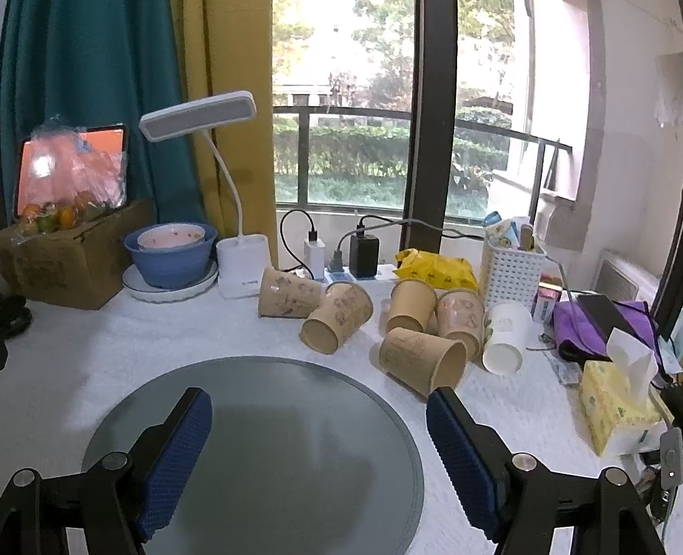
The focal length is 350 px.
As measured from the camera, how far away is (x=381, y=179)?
2063mm

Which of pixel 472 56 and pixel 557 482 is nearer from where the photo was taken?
pixel 557 482

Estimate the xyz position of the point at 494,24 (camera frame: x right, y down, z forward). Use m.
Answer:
(1.115, -1.811, 1.831)

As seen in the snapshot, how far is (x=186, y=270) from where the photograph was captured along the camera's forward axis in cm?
51.9

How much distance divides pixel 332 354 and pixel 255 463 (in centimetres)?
18.5

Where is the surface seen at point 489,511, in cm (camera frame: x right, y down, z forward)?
(3.5, 5.3, 6.2)

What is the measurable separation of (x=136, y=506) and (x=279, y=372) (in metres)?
0.337

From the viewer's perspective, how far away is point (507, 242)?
0.513 meters

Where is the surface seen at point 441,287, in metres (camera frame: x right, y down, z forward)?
(0.162, 0.016, 0.552)

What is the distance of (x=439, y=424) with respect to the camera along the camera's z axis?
10.1 centimetres

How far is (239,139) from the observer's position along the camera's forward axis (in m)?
0.511

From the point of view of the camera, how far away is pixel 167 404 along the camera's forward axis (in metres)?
0.316

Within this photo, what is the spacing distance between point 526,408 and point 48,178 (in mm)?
821

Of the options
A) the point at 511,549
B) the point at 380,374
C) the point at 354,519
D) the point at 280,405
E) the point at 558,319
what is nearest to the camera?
the point at 511,549

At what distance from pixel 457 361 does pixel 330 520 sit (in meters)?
0.215

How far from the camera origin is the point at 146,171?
58.0 centimetres

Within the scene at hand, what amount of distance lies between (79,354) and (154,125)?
1.044 feet

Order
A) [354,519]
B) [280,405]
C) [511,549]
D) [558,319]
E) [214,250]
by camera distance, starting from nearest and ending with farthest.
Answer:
[511,549] → [354,519] → [280,405] → [558,319] → [214,250]

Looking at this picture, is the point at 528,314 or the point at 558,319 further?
the point at 558,319

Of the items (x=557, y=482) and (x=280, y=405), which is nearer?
(x=557, y=482)

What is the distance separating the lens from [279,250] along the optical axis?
2.258 feet

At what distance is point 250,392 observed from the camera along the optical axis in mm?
351

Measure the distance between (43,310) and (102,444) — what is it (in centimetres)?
36.2
